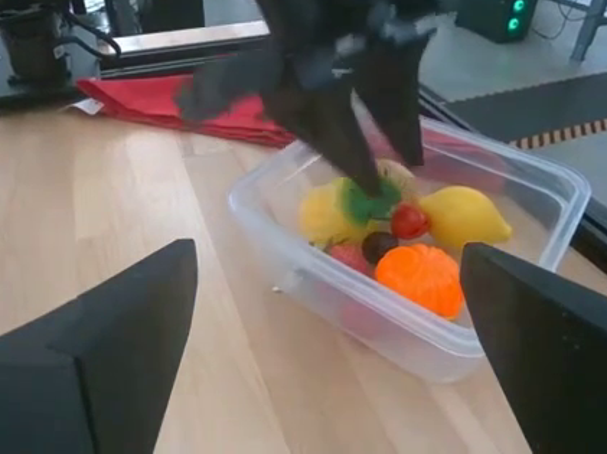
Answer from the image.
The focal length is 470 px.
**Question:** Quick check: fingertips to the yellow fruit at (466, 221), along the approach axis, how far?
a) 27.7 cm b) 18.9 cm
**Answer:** b) 18.9 cm

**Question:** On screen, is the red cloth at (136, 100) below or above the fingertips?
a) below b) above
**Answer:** b) above

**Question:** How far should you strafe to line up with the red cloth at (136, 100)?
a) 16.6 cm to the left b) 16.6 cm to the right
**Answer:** a) 16.6 cm to the left

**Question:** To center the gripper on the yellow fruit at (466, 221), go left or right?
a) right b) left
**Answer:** a) right

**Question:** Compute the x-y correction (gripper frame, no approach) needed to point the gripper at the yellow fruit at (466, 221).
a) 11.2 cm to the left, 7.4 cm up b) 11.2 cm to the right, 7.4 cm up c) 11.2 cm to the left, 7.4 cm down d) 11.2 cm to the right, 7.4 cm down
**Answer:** d) 11.2 cm to the right, 7.4 cm down

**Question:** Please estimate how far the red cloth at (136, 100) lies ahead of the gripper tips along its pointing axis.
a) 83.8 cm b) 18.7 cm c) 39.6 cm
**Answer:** c) 39.6 cm

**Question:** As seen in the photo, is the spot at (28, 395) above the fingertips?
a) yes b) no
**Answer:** b) no

